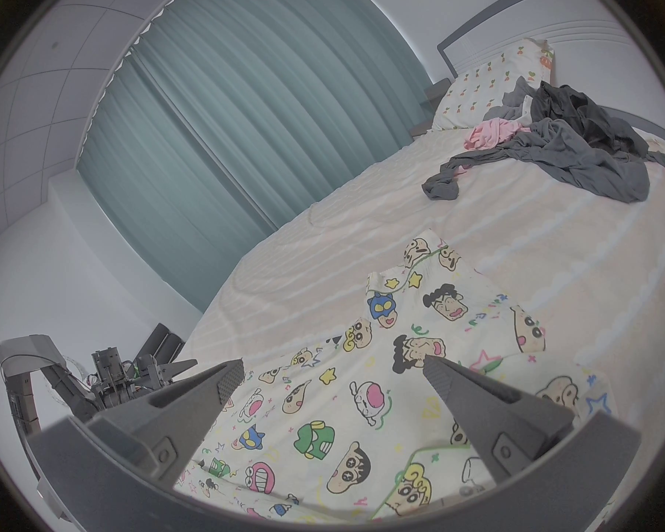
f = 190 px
point (315, 385) compared to point (297, 253), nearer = point (315, 385)
point (284, 100) to point (205, 231) straight line = 131.1 cm
relative depth point (219, 146) wrt point (332, 91) = 16.3 cm
point (492, 363) z distance from camera = 11.7 cm
depth to point (205, 231) = 157.7 cm
Euclidean point (219, 146)–point (492, 363) = 179.8 cm
depth to point (284, 100) = 106.7 cm
distance from point (332, 91) to point (297, 253) = 123.4 cm
